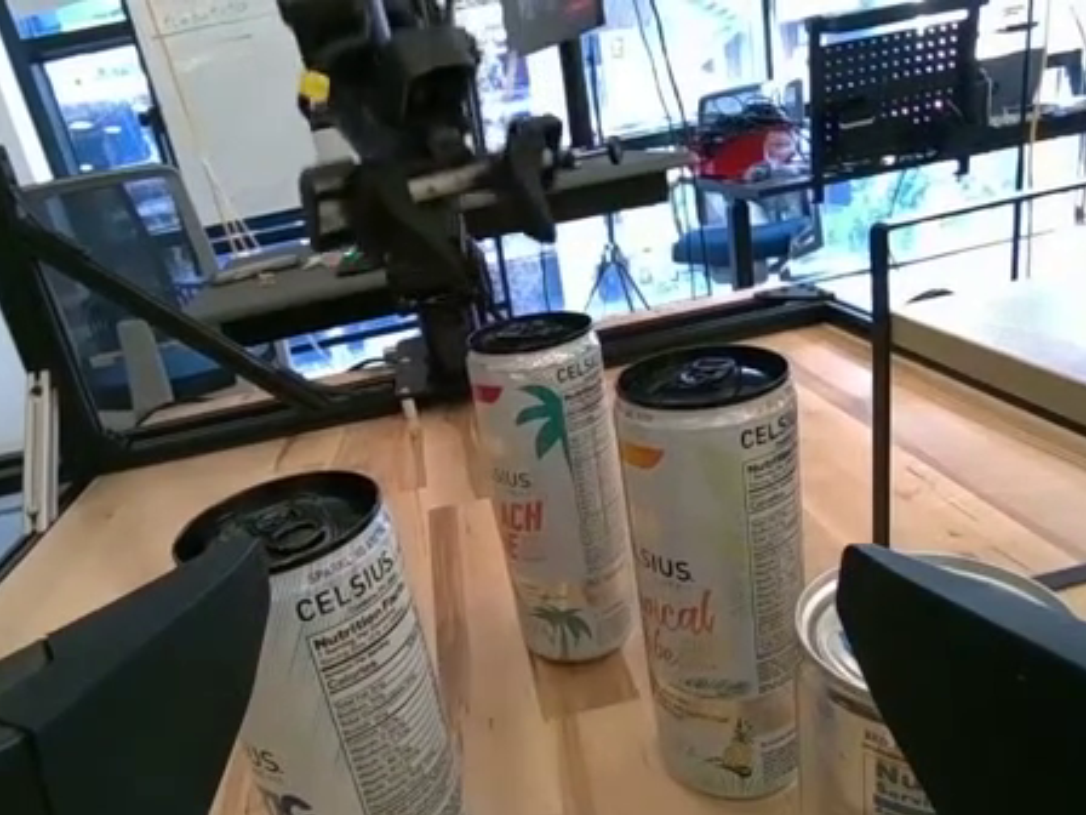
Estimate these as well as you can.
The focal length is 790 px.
Measure the width of the can located at (709,399) from the image.
[A] 0.116 metres
[B] 0.053 metres
[C] 0.011 metres
[D] 0.024 metres
Answer:
[B] 0.053 metres
How long is the can located at (709,399) in actual size?
[A] 0.161 metres
[B] 0.514 metres
[C] 0.090 metres
[D] 0.288 metres
Answer:
[A] 0.161 metres
